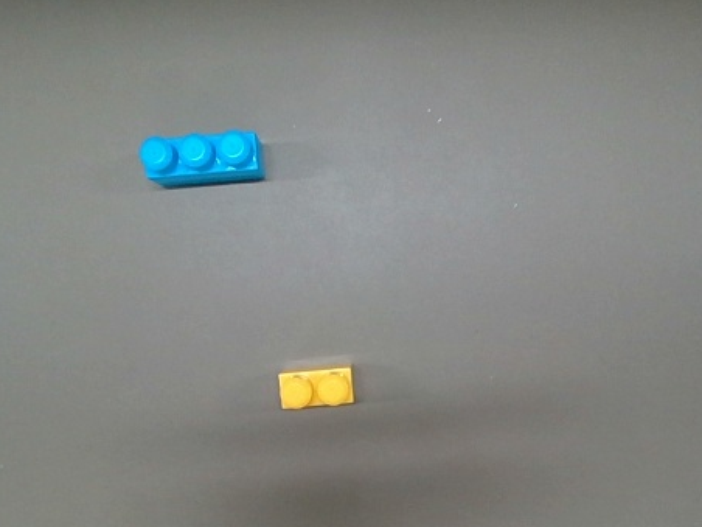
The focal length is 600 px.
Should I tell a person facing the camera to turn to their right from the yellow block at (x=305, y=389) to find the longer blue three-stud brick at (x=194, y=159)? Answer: yes
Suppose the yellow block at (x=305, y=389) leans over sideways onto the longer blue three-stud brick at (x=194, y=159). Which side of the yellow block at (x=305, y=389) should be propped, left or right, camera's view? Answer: left
